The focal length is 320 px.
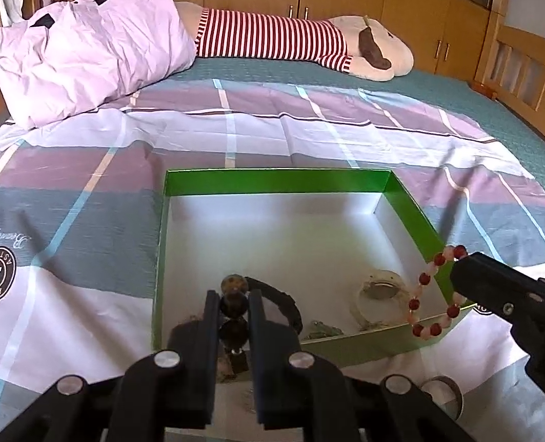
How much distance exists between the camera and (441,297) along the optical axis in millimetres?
290

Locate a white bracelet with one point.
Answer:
(381, 298)

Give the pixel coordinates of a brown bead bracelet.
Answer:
(234, 298)

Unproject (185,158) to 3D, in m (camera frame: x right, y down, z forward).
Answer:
(-0.135, -0.098, 0.473)

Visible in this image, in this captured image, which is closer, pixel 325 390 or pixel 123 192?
pixel 325 390

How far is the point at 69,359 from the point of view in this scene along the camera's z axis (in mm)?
220

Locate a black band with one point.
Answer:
(284,298)

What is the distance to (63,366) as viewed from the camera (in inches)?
8.41

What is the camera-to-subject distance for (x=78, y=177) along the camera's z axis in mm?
408

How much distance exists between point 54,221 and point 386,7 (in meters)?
1.470

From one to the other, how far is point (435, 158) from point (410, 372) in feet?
1.574

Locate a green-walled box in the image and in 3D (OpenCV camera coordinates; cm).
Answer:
[273, 180], at (0.1, -4.6, 35.7)

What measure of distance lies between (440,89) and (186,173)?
121.6 centimetres

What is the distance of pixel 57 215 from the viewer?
34.5cm

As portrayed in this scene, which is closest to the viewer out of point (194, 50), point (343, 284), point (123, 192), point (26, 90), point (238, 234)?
point (343, 284)

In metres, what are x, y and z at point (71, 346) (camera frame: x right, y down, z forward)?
(-0.179, 0.117, 0.227)

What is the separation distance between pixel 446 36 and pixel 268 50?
100.1 cm

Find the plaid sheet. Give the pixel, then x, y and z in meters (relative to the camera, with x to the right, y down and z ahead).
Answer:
[52,253], at (-0.253, 0.039, 0.301)

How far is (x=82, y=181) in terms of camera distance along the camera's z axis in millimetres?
403

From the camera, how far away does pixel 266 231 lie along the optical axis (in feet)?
1.234

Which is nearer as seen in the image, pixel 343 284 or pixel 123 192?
pixel 343 284

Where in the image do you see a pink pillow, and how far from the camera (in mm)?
[86, 48], 517 mm

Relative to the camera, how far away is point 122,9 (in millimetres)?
603
